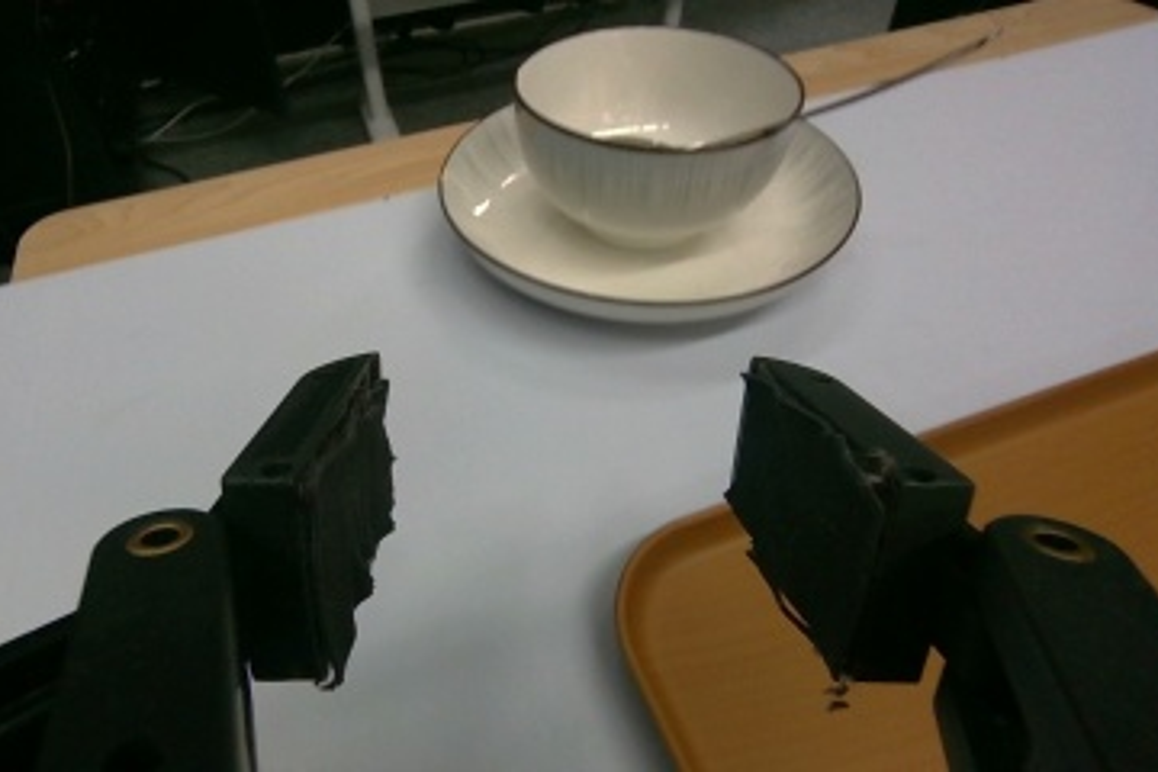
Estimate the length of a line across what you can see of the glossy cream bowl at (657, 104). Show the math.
True span ≈ 10.1 cm
Edges: (519, 136), (789, 136)
Span in pixels = 789 - 519 = 270 px
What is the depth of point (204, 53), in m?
1.611
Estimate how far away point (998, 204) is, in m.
0.335
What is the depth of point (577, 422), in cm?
25.9
